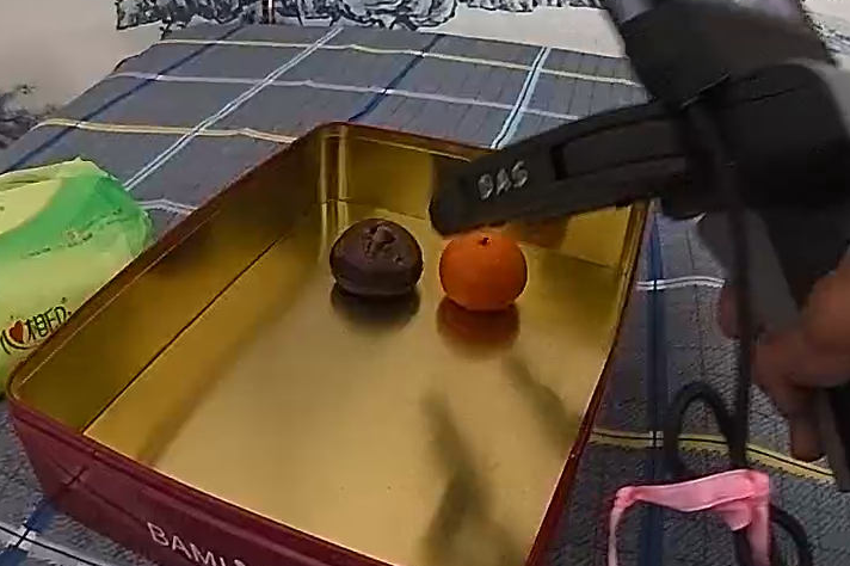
> teleop here, will the dark round fruit fit between the pads at 2.1 cm open? (yes/no)
no
